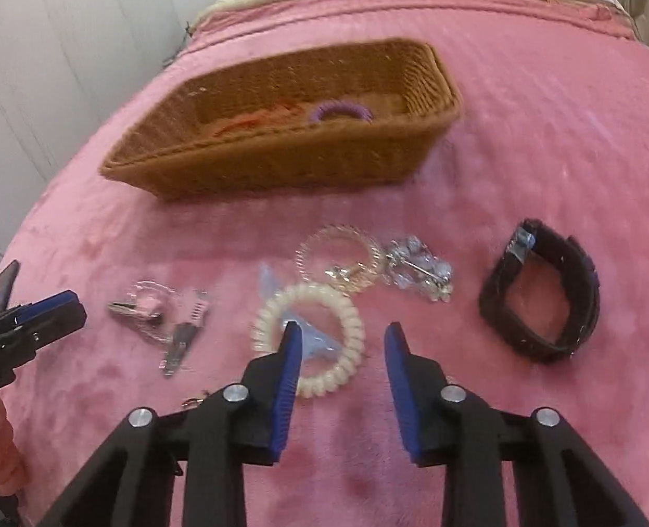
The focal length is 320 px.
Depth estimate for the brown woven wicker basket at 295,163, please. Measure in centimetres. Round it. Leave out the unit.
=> 20
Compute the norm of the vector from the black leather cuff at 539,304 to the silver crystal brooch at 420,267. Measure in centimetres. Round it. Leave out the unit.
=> 7
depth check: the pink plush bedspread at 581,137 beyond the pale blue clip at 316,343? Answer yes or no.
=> Yes
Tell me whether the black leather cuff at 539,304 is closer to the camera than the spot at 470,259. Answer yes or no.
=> Yes
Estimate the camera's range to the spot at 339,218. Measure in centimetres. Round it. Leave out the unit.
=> 20
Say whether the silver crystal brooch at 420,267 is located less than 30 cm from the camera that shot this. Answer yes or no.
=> Yes
